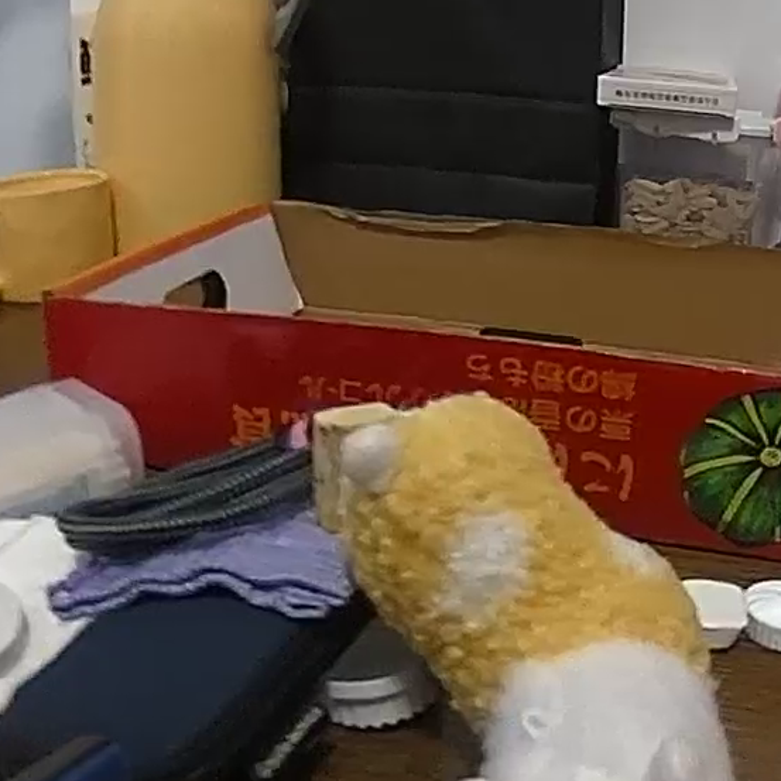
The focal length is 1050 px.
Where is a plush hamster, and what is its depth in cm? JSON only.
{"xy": [561, 630], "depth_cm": 22.7}
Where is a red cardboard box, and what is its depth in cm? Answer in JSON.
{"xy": [711, 394], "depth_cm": 35.5}
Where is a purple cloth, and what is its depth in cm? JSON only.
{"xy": [287, 567], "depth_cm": 25.4}
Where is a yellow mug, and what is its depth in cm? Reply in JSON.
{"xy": [36, 229], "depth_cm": 62.9}
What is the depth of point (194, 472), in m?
0.34
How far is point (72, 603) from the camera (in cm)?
26.8
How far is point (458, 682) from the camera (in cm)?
23.8
